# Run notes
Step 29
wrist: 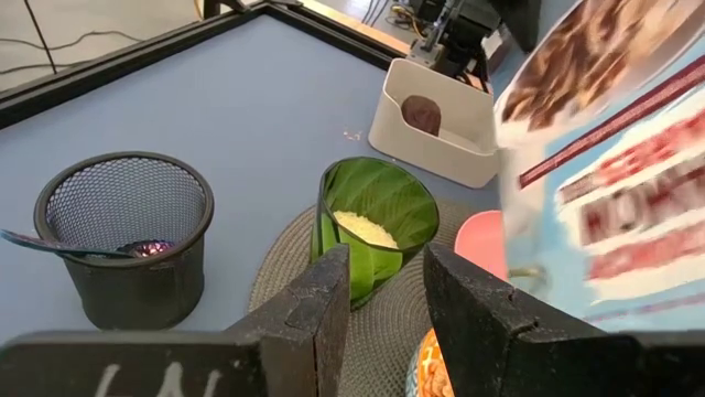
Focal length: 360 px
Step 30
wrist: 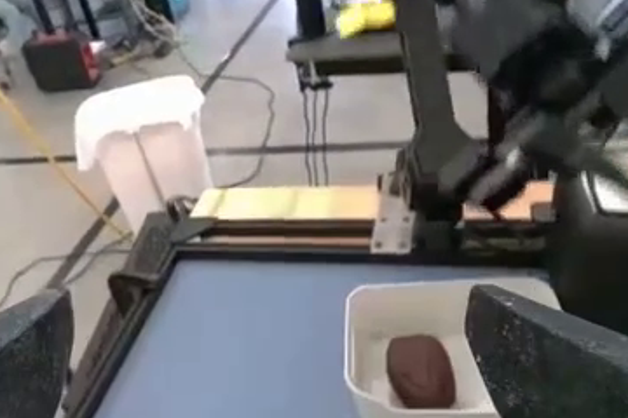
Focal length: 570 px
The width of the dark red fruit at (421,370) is 5.8 centimeters.
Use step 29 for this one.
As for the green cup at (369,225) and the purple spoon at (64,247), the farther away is the green cup.
